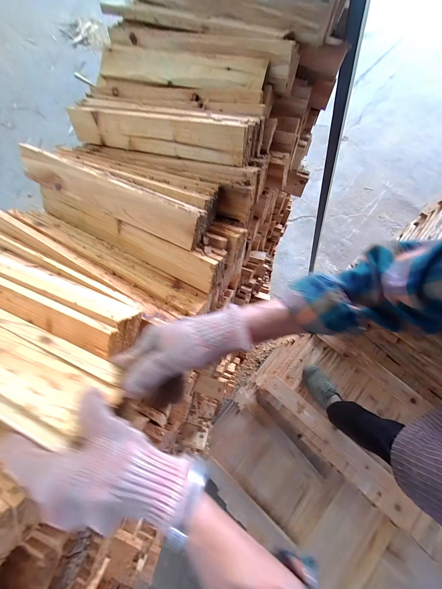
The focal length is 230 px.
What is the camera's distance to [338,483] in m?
1.115

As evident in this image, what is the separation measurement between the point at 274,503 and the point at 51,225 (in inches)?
58.31

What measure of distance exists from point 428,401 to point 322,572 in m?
0.909

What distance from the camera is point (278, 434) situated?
1.207 meters

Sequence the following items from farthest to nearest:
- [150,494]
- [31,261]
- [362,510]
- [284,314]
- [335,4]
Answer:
[362,510]
[335,4]
[31,261]
[284,314]
[150,494]

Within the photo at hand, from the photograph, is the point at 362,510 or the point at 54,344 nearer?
the point at 54,344

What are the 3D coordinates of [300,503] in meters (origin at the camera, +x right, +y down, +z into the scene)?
(0.389, 1.019, 1.106)

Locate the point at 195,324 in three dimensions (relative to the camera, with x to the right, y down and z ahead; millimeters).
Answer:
(-27, 32, 240)

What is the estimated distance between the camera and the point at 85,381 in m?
0.260

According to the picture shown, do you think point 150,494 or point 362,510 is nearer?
point 150,494

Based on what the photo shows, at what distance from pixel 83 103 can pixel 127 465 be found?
0.818m

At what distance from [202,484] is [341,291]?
23.7cm

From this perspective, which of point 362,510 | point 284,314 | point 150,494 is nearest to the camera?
point 150,494

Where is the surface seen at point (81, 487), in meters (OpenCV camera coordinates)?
(-0.105, 0.147, 0.172)

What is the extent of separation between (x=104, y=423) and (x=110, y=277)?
329 millimetres

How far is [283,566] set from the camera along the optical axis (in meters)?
0.191

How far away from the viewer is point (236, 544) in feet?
0.593

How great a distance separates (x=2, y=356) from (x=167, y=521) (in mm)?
258

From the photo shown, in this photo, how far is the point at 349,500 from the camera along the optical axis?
43.47 inches

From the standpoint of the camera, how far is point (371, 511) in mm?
1093

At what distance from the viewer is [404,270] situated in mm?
238

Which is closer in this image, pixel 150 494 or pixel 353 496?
pixel 150 494

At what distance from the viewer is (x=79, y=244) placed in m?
0.513
